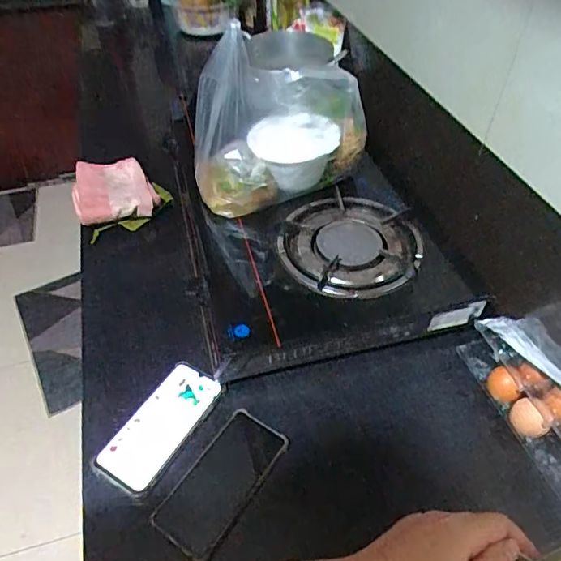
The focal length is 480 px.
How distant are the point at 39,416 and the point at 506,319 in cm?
143.6

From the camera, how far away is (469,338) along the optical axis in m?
0.659

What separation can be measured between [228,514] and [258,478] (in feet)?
0.162

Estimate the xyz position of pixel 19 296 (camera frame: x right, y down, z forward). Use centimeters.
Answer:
(-104.4, 6.3, 191.3)

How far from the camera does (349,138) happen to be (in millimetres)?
717

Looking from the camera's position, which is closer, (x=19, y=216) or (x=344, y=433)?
(x=344, y=433)

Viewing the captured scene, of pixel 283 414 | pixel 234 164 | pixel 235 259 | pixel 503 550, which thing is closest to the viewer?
pixel 503 550

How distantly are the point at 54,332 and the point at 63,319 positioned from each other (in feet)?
0.204

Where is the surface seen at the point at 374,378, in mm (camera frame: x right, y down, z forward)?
(128, 134, 648)

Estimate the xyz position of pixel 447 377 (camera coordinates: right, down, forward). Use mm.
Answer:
(224, 130, 643)

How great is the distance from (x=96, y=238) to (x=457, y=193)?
61.5 centimetres

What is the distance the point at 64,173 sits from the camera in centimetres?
239.7

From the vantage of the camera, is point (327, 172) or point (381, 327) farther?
point (327, 172)

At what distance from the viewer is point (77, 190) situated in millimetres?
876

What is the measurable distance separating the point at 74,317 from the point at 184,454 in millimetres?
1376

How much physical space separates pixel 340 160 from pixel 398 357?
0.306 meters

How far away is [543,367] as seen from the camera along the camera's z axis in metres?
0.560

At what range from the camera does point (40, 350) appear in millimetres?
1709

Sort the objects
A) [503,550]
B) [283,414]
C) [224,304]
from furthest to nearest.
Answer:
[224,304] → [283,414] → [503,550]

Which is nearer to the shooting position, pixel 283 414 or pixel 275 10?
pixel 283 414

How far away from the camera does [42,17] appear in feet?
5.908

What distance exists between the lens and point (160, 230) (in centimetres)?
86.6

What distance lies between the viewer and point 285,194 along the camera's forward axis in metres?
0.740
